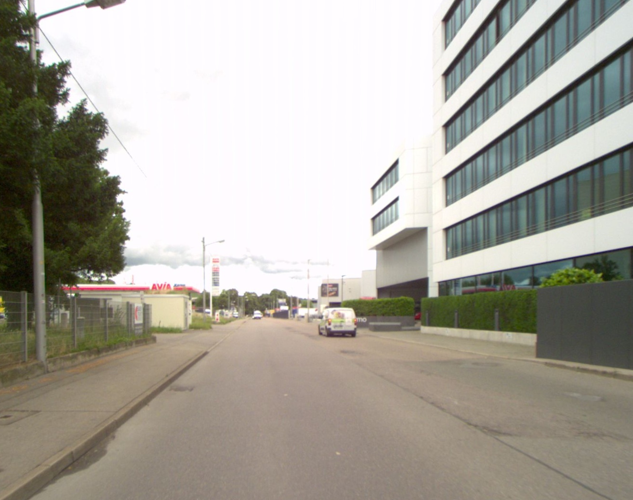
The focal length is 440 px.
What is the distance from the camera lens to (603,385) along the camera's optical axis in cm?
881

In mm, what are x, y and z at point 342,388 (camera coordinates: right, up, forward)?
(525, -2900, 8855)

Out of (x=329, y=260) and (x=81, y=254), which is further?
(x=329, y=260)

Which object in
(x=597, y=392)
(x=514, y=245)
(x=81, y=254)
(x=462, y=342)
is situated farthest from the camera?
(x=514, y=245)

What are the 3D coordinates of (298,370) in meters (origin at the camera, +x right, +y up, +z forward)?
(-0.51, -3.32, 11.66)

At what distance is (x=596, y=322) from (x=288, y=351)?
10.6m

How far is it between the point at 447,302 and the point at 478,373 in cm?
1476

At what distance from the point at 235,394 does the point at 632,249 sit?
14.8m

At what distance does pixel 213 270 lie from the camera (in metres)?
67.0

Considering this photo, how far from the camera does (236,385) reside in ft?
31.6

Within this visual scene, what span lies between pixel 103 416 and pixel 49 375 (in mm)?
3796

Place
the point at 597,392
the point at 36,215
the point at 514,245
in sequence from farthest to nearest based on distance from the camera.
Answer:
the point at 514,245 → the point at 36,215 → the point at 597,392

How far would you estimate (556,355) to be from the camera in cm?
1136

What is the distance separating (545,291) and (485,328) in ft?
30.7

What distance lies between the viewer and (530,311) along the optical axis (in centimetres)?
1750

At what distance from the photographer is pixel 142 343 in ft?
54.6

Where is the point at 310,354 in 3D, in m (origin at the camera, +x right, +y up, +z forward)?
(-0.25, -3.86, 15.62)

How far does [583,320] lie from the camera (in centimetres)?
1072

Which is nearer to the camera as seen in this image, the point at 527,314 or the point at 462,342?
the point at 527,314

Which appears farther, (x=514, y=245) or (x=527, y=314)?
(x=514, y=245)

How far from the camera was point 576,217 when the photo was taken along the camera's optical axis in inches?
750

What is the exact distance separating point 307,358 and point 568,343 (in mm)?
7378

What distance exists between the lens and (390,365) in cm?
1231
